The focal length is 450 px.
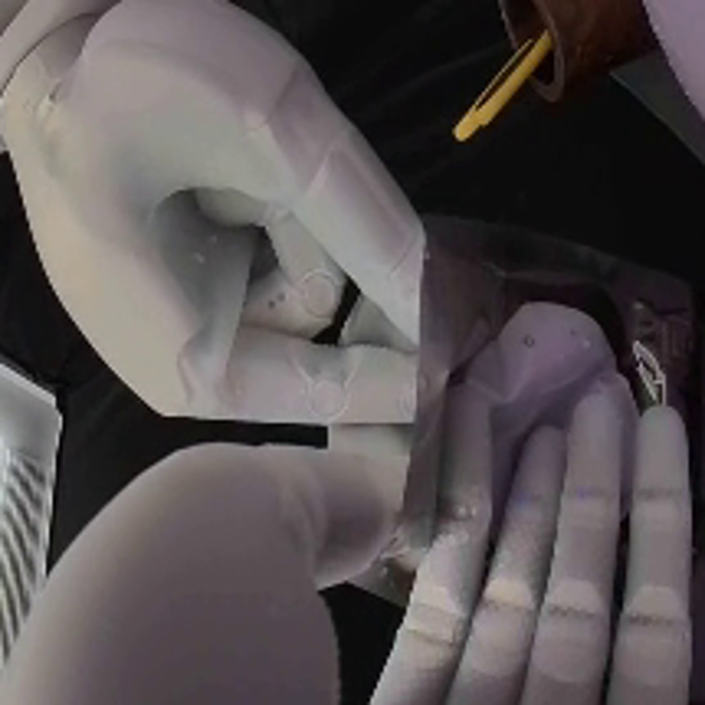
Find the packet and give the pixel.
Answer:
(664, 316)

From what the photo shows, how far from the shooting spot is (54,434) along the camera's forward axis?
128.1cm

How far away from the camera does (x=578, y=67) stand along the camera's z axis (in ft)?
0.871

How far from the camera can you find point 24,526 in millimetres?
1072

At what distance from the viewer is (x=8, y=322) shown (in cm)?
116.9

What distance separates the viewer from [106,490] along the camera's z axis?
0.994m

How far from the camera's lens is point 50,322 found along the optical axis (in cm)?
120.0
